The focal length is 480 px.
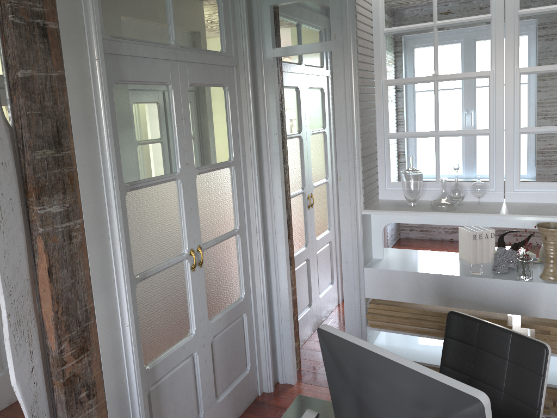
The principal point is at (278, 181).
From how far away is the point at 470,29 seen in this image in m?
2.73

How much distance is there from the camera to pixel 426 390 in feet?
3.45

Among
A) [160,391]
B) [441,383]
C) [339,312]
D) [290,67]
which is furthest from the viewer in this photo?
[339,312]

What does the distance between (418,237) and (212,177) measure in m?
4.49

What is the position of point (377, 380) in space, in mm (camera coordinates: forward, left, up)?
(1165, -239, -479)

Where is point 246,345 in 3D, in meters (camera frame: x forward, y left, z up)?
(3.00, 0.20, -1.02)

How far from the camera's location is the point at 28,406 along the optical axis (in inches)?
65.0

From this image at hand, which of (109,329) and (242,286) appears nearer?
(109,329)

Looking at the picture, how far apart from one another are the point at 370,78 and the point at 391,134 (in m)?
0.37

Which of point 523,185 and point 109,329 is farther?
point 523,185

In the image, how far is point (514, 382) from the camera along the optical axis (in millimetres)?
1805

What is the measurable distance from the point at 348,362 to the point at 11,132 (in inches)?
50.8

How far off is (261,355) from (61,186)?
1.90 metres

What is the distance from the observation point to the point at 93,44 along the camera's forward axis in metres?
1.82

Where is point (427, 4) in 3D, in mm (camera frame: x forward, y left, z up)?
(2817, -870, 1041)

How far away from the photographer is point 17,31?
1.56m

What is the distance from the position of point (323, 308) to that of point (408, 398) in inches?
122

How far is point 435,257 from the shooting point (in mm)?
2975

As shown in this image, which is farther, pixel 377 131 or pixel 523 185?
pixel 377 131

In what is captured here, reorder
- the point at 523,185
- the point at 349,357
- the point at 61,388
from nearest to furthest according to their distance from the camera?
the point at 349,357
the point at 61,388
the point at 523,185

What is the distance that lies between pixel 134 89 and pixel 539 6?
2.15 metres

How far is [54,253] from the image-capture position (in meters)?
1.69

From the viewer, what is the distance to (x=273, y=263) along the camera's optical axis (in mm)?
3114
